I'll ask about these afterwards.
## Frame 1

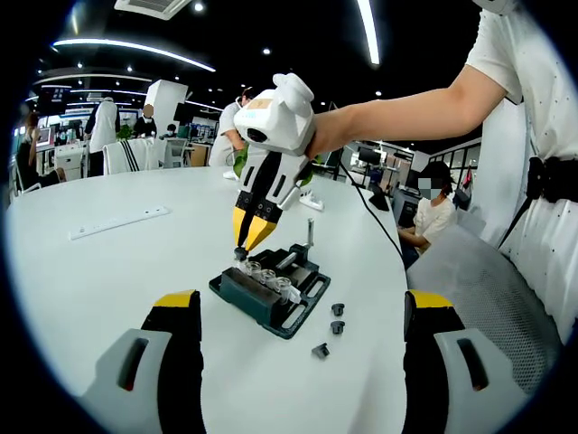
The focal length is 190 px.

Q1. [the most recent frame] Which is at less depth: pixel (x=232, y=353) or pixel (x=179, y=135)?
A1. pixel (x=232, y=353)

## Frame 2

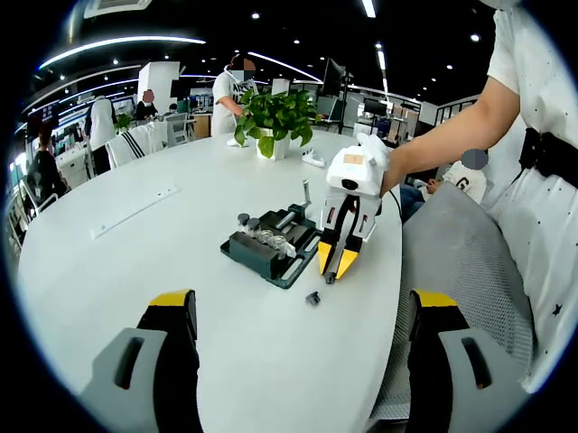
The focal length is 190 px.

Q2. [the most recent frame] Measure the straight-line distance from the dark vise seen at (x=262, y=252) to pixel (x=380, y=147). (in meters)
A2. 0.206 m

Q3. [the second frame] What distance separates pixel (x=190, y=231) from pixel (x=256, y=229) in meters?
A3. 0.161 m

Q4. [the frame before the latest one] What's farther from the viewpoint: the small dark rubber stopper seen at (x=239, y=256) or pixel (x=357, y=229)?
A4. pixel (x=357, y=229)

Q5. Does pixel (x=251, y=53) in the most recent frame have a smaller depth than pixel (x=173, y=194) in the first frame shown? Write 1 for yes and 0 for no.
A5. 0

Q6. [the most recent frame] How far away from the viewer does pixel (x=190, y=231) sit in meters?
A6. 0.329 m

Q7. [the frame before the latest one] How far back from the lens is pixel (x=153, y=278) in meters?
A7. 0.208 m

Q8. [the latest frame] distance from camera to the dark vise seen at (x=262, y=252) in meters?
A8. 0.251 m

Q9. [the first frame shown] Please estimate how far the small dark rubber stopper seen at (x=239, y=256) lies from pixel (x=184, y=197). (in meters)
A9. 0.442 m

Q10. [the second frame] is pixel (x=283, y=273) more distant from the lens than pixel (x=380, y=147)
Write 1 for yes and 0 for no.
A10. 1

